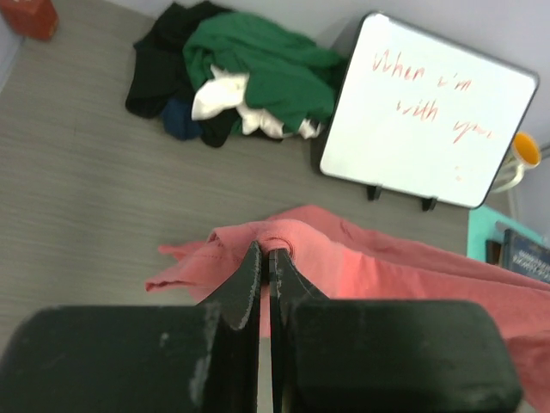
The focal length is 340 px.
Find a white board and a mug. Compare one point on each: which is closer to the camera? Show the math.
White board: pixel (430, 111), depth ≈ 65.6 cm
Mug: pixel (524, 157), depth ≈ 77.1 cm
Depths: 65.6 < 77.1
Answer: white board
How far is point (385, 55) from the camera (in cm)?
60.0
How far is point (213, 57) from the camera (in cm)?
50.3
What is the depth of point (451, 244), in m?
0.746
